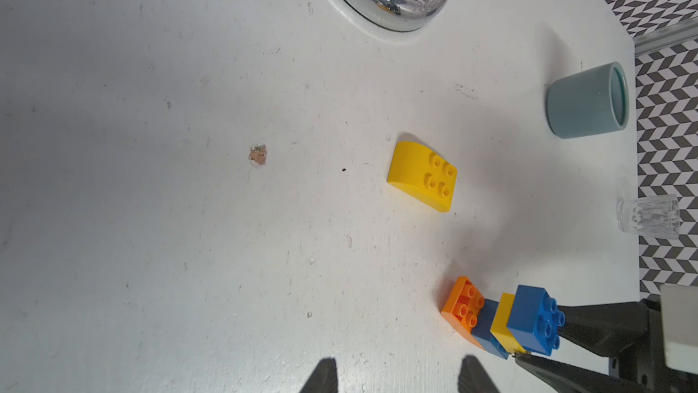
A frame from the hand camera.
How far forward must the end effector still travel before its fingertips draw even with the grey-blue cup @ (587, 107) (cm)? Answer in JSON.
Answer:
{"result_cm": 31.6}
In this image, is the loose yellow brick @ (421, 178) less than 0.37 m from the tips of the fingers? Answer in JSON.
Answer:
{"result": true}
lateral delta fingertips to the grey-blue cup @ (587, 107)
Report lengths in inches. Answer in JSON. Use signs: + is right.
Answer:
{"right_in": 9.9}
